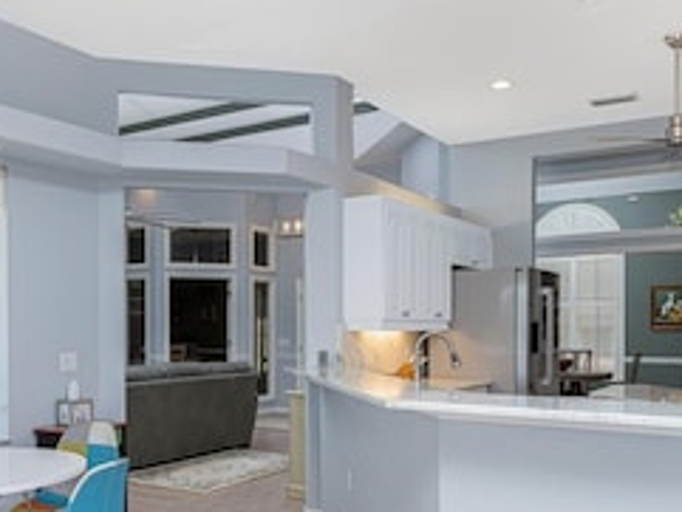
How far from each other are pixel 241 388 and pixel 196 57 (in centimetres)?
387

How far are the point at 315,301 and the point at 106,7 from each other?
221 cm

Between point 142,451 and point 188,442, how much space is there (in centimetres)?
57

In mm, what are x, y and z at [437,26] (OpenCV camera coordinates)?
(525, -1240, 4383)

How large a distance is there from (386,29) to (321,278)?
168 centimetres

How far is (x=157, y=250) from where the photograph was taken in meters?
10.4

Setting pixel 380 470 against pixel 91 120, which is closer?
pixel 380 470

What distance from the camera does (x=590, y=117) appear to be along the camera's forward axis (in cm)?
630

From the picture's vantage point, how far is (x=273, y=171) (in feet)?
15.6

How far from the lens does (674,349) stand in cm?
906

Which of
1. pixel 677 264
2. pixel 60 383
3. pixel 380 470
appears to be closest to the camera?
pixel 380 470

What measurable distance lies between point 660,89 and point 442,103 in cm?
152

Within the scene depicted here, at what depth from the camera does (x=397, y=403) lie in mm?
2916

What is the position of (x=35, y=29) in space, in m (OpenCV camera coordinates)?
(-1.75, -1.26, 4.45)

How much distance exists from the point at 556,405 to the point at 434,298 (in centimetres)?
329

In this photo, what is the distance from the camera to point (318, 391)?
4934 millimetres

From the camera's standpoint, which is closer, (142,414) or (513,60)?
(513,60)

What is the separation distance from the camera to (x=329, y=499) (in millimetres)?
4817

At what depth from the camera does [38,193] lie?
15.2 feet

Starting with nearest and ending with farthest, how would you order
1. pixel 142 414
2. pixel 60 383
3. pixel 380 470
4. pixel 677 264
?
pixel 380 470
pixel 60 383
pixel 142 414
pixel 677 264

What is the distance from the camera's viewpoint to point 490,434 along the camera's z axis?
2857 millimetres

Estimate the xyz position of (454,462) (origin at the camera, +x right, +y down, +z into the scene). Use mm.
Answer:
(442, 826, 2943)
